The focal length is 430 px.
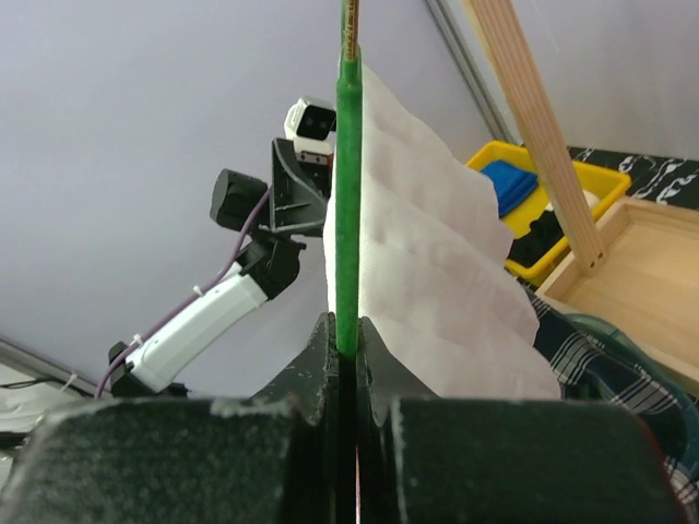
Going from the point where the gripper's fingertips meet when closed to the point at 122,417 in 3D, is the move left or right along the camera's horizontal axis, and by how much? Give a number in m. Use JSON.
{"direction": "left", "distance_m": 0.016}

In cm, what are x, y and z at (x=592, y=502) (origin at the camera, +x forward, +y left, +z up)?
(2.9, -1.7, -1.6)

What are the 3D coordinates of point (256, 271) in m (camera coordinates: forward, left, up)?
(0.543, 0.124, -0.006)

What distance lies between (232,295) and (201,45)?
17.92 inches

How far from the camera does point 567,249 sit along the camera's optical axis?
71.6cm

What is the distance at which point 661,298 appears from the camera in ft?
2.03

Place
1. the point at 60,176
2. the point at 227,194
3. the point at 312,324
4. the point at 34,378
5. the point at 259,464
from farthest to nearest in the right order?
the point at 312,324 → the point at 34,378 → the point at 60,176 → the point at 227,194 → the point at 259,464

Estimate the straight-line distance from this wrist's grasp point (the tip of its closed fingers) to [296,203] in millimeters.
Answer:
306

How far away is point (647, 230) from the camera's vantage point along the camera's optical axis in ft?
2.28

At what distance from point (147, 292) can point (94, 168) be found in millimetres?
240

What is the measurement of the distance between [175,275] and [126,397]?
0.35m

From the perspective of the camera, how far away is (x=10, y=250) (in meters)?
0.69

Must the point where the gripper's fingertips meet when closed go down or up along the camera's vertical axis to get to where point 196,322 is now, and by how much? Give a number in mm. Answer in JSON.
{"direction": "down", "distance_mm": 51}

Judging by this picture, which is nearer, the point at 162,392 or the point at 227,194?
the point at 227,194

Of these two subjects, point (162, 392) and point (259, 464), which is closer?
point (259, 464)

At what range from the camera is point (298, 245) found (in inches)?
21.83

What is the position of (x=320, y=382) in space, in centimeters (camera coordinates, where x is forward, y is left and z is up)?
(8.5, 0.7, -2.3)

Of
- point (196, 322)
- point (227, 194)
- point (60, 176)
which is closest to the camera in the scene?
point (227, 194)

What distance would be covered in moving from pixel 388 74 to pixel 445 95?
0.16 m

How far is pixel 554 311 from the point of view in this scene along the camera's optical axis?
0.56 meters

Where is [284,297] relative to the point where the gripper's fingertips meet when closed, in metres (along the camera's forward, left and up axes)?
(0.799, 0.152, -0.049)

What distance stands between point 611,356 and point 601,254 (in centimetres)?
24.5

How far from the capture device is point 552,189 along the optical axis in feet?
1.93

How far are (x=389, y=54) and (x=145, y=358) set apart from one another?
72.8 centimetres

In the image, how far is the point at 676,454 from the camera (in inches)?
17.38

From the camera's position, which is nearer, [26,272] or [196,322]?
[196,322]

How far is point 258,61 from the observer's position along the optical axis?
762 mm
